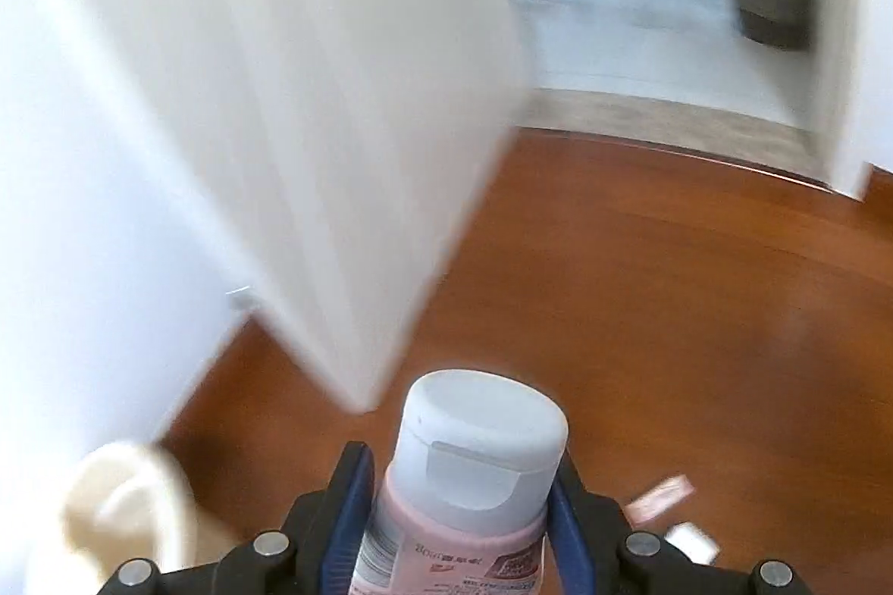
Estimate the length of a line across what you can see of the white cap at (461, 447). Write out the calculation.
Physical span ≈ 3.5 cm
Edge pixels: (399, 428), (553, 476)
Span in pixels = √((553 − 399)² + (476 − 428)²) = 161 px
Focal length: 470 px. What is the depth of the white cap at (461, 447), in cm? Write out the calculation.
Depth = focal length × physical span ÷ span in pixels = 470 × 3.5 ÷ 161 = 10.2 cm
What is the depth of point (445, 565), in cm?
9.5
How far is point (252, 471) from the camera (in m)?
0.659
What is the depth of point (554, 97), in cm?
108.3
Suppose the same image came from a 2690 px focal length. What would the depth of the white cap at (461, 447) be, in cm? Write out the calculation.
Depth = focal length × physical span ÷ span in pixels = 2690 × 3.5 ÷ 161 = 58.5 cm
